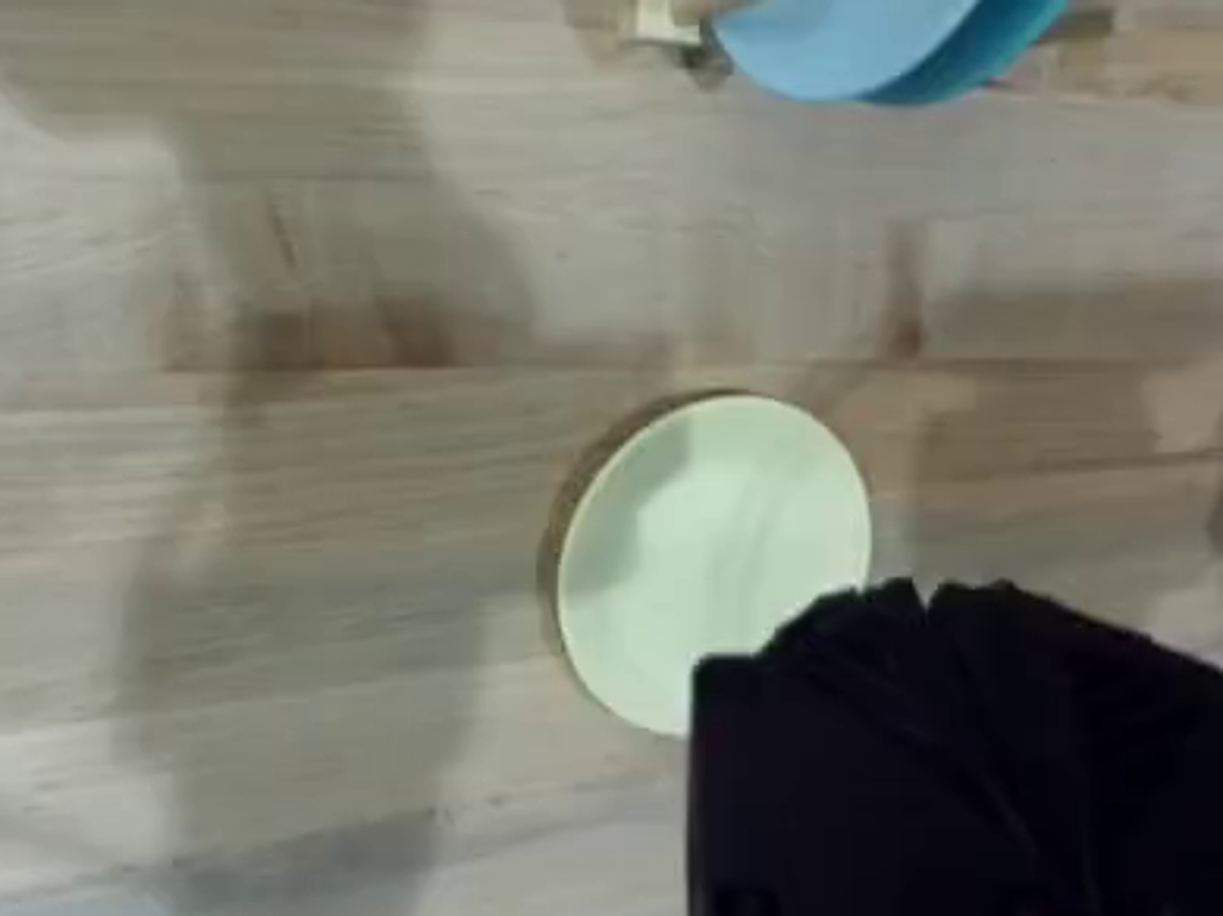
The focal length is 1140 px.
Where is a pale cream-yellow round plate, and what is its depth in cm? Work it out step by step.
Position in the image: (719, 519)
Endpoints: (572, 657), (832, 435)
Apparent size = sqrt((832 - 572)^2 + (657 - 435)^2) = 342 px
Real size: about 11.2 cm
Distance from the camera = focal length * real size / apparent size = 1140 * 11.2 / 342 = 37.3 cm
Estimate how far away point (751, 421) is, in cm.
36.7
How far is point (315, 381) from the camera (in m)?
0.30
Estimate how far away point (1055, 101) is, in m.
0.39
